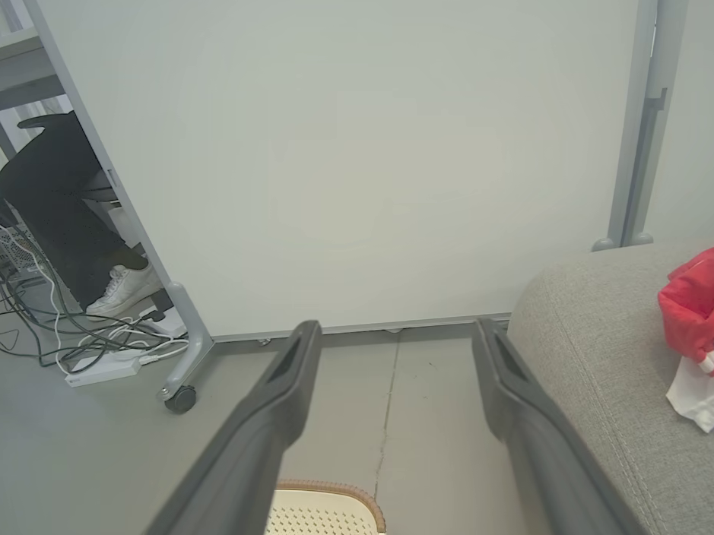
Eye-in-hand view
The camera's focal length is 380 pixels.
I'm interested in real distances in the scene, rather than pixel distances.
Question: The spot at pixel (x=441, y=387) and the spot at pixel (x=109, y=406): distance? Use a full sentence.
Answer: The real-world distance between the spot at pixel (x=441, y=387) and the spot at pixel (x=109, y=406) is approximately 840 millimetres.

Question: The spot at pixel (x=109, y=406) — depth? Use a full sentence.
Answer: From the lens, the spot at pixel (x=109, y=406) is about 973 millimetres away.

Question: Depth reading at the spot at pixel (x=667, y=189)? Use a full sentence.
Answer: In this image, the depth of the spot at pixel (x=667, y=189) is roughly 674 millimetres.

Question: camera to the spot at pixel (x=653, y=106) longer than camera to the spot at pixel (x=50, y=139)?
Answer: no

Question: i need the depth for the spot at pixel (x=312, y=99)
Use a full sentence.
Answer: The distance from the camera to the spot at pixel (x=312, y=99) is 700 millimetres.

